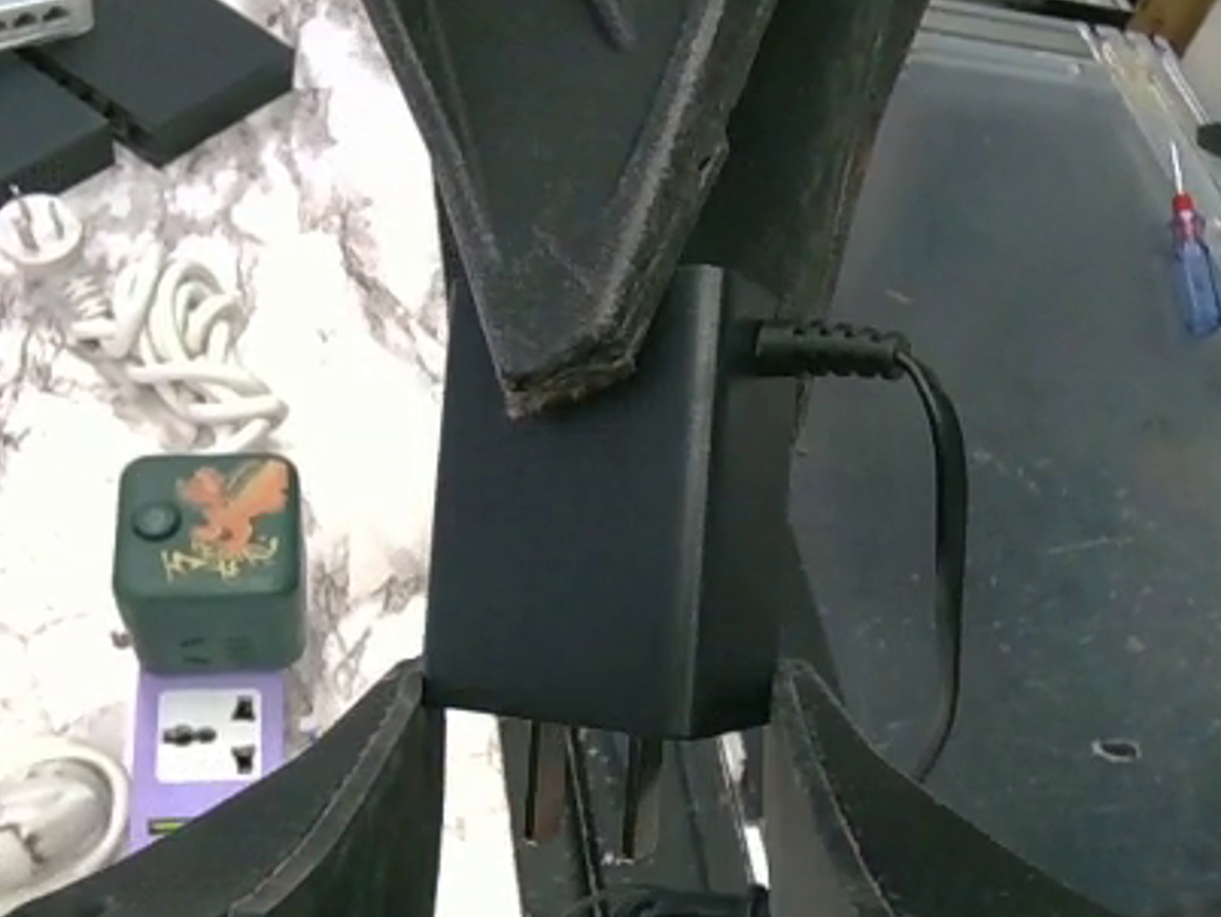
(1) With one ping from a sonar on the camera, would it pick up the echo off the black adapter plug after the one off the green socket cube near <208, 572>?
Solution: no
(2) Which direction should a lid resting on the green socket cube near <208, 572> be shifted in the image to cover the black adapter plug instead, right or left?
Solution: right
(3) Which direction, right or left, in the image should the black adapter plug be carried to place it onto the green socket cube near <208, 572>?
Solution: left
